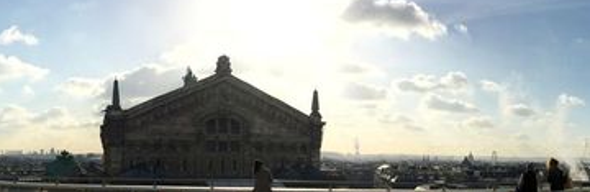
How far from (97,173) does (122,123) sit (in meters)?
8.99

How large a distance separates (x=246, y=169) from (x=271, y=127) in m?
4.09

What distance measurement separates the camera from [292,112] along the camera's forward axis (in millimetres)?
58888

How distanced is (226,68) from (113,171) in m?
12.2

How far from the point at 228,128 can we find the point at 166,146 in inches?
203

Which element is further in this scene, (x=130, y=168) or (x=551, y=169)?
(x=130, y=168)

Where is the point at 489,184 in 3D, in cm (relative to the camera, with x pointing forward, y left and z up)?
(6937, -2005, -916)

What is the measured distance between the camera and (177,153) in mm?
57250

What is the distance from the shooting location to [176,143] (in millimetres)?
57156

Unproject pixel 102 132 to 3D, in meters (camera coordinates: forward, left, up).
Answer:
(58.35, 15.64, -2.97)

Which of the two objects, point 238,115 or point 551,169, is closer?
point 551,169

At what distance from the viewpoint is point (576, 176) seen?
236 ft

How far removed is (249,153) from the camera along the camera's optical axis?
57.6 meters

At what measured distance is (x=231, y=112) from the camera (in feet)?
189

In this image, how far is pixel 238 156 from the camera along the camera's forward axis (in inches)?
2272

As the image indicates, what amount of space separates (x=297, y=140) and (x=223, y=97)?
7.17m

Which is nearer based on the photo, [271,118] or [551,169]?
[551,169]

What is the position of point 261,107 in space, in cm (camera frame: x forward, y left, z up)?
(5836, 271, -98)

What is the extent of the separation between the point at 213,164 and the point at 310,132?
8.54m

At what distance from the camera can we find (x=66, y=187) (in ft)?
62.2

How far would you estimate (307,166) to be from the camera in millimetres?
59047
